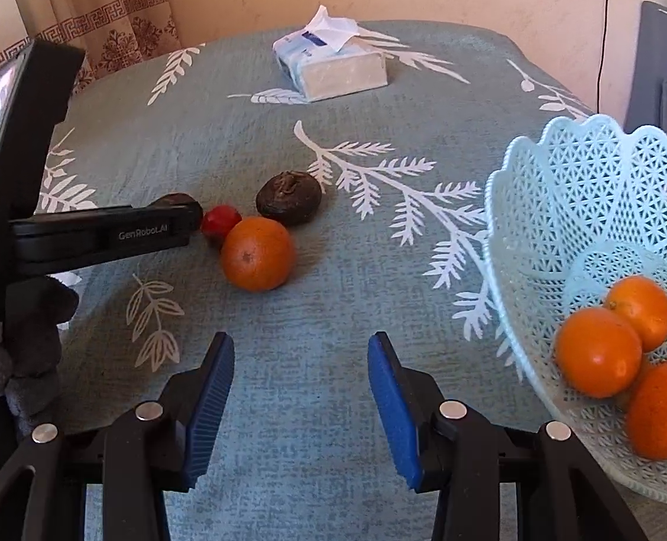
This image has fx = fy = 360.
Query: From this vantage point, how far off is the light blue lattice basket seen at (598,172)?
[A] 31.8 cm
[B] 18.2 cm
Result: B
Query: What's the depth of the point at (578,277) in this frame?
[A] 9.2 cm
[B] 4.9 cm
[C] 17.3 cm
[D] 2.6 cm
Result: C
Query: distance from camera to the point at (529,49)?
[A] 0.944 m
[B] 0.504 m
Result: A
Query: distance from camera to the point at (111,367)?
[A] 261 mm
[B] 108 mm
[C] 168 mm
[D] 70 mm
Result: C
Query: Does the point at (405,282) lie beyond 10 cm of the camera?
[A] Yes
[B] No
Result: A
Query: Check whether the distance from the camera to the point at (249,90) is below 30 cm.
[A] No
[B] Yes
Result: A
